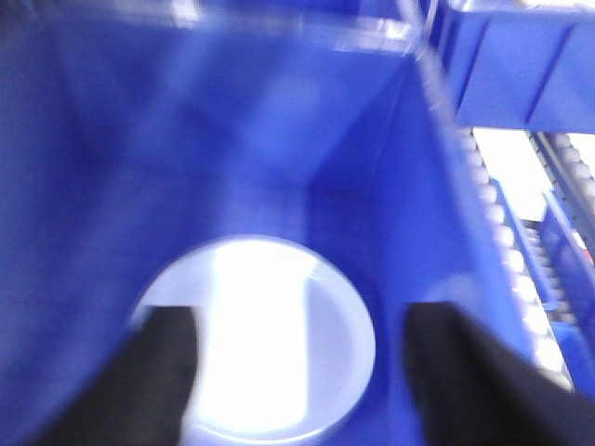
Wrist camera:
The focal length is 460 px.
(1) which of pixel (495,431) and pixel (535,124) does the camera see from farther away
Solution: pixel (535,124)
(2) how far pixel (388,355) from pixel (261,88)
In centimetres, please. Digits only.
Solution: 27.1
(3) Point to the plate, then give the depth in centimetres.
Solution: (270,344), 36.3 centimetres
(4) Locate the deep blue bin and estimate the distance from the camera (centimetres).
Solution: (232,140), 49.0 centimetres
